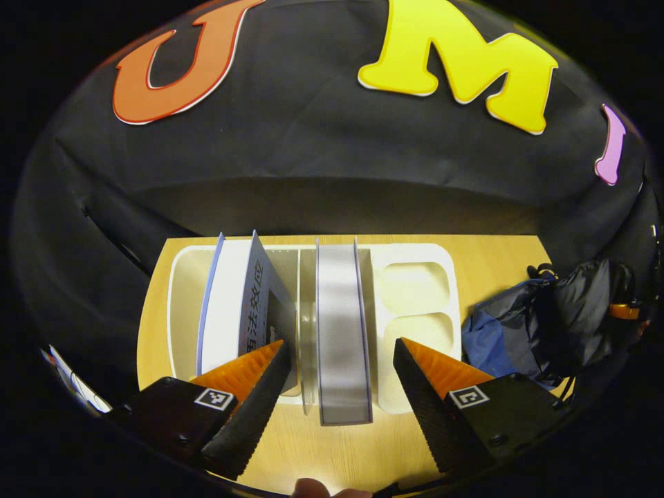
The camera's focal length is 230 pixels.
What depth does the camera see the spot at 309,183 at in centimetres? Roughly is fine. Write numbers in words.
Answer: thirty-six centimetres
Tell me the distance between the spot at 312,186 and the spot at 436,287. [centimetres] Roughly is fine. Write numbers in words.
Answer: twenty-eight centimetres
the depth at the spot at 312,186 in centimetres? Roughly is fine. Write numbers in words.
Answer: thirty-seven centimetres
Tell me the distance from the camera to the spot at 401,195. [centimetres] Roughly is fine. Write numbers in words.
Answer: thirty-eight centimetres
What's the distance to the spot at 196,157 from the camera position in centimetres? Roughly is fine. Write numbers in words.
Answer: thirty centimetres
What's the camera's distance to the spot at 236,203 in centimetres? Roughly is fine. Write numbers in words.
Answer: forty centimetres
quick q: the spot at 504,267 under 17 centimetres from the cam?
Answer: nope
